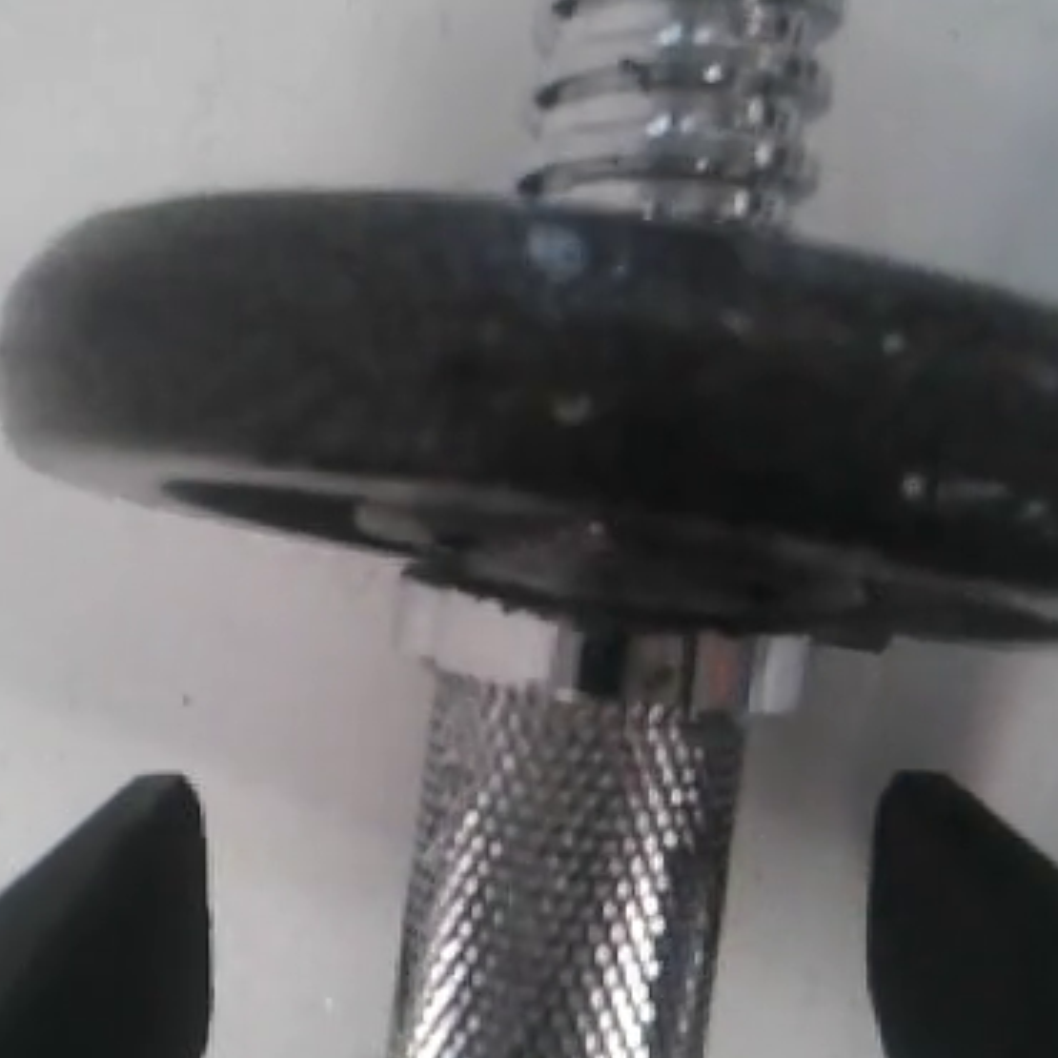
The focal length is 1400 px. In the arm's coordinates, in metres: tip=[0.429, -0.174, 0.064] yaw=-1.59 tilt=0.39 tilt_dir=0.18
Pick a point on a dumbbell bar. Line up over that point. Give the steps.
Dumbbell bar: at (556, 1025)
Spot straight below the gripper: (540, 874)
Offset right in the image: about 0.002 m
Offset up in the image: about -0.007 m
Image right, in the arm's axes = (cos(yaw), sin(yaw)) = (cos(-1.59), sin(-1.59)) = (-0.019, -1.000)
Image up, in the arm's axes = (-sin(yaw), cos(yaw)) = (1.000, -0.019)
Move = offset right * image right + offset up * image up = 0.002 * (-0.019, -1.000) + (-0.007) * (1.000, -0.019) = (-0.007, -0.002) m
Target = tip + move = (0.429, -0.174) + (-0.007, -0.002) = (0.422, -0.176) m
Length of the move = sqrt((-0.007)^2 + (-0.002)^2) = 0.007 m
Lined up already (within 0.02 m)? 0.007 < 0.02, so yes
